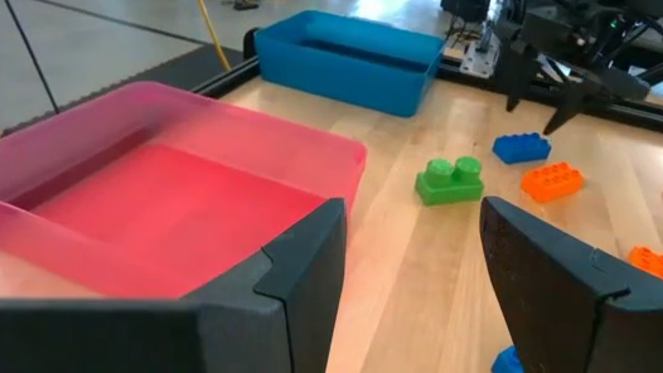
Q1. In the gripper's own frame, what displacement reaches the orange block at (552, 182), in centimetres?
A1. right by 18.4; down by 12.7; forward by 30.7

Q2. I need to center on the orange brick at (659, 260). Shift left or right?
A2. right

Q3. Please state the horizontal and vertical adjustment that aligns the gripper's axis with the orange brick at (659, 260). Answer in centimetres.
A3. right by 23.8; down by 15.4

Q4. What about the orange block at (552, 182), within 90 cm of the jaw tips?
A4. yes

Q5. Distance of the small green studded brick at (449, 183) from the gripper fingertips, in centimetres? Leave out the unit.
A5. 30.9

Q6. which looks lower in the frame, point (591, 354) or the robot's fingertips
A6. point (591, 354)

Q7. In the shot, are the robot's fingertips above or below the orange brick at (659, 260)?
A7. above

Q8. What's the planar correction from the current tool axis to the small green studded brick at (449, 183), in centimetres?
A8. right by 6.6; down by 11.6

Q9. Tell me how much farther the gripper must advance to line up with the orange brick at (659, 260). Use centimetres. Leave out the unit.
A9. 20.1

